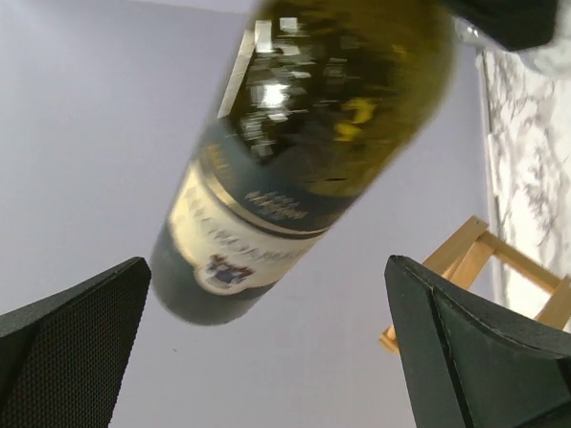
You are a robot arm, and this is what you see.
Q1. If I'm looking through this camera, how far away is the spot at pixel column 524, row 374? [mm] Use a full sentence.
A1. The spot at pixel column 524, row 374 appears at a camera distance of 66 millimeters.

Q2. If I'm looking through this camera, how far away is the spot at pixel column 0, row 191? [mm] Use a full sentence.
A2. The spot at pixel column 0, row 191 appears at a camera distance of 647 millimeters.

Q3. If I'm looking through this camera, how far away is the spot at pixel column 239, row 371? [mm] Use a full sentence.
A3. The spot at pixel column 239, row 371 appears at a camera distance of 606 millimeters.

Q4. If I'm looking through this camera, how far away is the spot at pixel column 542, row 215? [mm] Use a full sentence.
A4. The spot at pixel column 542, row 215 appears at a camera distance of 569 millimeters.

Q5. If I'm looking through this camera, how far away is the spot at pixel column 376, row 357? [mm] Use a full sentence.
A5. The spot at pixel column 376, row 357 appears at a camera distance of 630 millimeters.

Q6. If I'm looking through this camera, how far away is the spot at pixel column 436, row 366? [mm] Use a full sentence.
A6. The spot at pixel column 436, row 366 appears at a camera distance of 104 millimeters.

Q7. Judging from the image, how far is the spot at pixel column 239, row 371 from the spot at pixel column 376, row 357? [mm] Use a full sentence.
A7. From the spot at pixel column 239, row 371 to the spot at pixel column 376, row 357 it is 208 millimeters.

